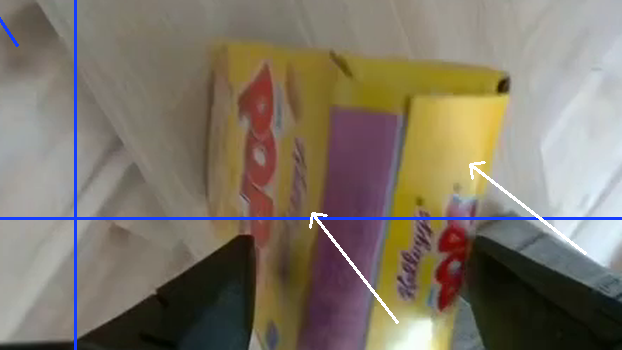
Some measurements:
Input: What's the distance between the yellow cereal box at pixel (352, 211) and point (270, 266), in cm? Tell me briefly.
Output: Somewhere around 3.2 cm.
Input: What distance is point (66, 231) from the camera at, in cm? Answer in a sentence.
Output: It's 22.4 cm away.
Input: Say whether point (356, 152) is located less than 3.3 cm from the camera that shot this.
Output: No
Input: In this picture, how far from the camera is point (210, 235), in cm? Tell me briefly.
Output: Close to 20.4 cm.
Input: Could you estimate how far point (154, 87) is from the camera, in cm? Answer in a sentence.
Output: I'd estimate 17.9 cm.
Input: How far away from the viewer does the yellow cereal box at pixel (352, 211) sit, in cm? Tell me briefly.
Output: About 8.3 cm.
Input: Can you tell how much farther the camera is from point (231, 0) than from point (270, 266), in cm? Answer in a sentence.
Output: It's 7.7 cm farther away.
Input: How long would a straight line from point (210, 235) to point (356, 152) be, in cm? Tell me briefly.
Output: roughly 13.8 cm
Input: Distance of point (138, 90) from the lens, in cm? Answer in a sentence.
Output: Point (138, 90) sits about 17.7 cm away.
